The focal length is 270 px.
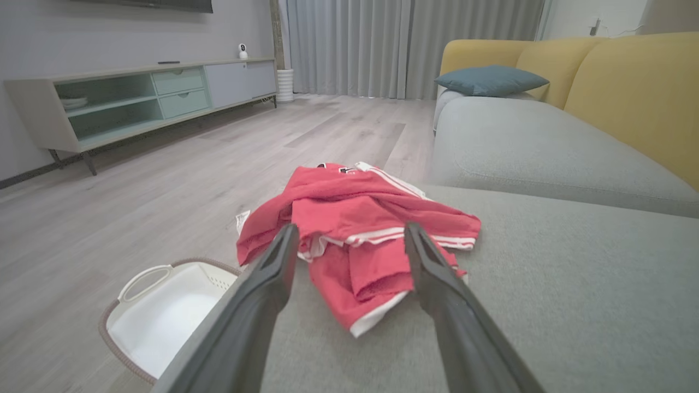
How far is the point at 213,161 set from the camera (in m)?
1.599

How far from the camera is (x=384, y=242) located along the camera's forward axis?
274 millimetres

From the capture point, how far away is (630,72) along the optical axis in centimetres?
88.9

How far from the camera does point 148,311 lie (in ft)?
1.885

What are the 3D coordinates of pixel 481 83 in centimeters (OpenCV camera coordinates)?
(75.1, -70.8, 149.1)

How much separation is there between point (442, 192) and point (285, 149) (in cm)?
147.9

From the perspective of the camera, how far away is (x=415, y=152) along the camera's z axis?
174.9cm

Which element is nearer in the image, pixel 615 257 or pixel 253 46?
pixel 615 257

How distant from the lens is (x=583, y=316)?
0.231m

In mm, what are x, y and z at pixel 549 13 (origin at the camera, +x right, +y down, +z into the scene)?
(2000, -1953, 2545)

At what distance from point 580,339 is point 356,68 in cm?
394.7

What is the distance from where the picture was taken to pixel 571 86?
4.376 ft

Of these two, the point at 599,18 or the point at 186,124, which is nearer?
the point at 599,18

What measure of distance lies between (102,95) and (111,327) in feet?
5.578

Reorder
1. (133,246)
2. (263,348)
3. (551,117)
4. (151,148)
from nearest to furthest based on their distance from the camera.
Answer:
(263,348)
(133,246)
(551,117)
(151,148)

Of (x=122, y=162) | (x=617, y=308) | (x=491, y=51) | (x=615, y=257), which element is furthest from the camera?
(x=491, y=51)

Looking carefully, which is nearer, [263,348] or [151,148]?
[263,348]

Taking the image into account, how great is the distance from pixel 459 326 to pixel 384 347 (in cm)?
17.6

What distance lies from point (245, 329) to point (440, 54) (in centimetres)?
392.9

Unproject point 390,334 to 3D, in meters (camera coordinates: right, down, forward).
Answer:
(0.036, 0.108, 0.228)

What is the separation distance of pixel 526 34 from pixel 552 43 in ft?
5.530

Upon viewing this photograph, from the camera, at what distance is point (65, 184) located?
1.345 metres

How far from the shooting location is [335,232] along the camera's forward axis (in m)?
0.238
